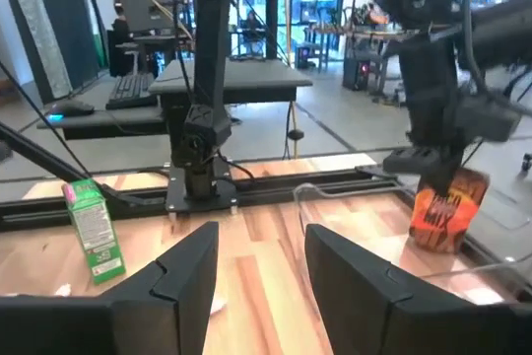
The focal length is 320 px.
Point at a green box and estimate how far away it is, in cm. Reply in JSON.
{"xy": [89, 215], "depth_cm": 38.2}
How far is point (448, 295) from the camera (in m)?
0.060
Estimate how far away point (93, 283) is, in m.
0.425
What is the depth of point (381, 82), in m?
4.422
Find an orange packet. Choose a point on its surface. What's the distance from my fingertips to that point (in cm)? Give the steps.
Where the fingertips would meet: at (270, 233), depth ~ 10.9 cm
Orange packet: at (443, 215), depth ~ 43.0 cm
Ahead = object depth - fingertip depth = 43.0 - 10.9 = 32.1 cm
Right of the fingertips ~ 26.7 cm
Down from the fingertips ~ 3.1 cm
Distance = sqrt(ahead**2 + right**2 + down**2) = sqrt(32.1**2 + 26.7**2 + 3.1**2) = 41.9 cm
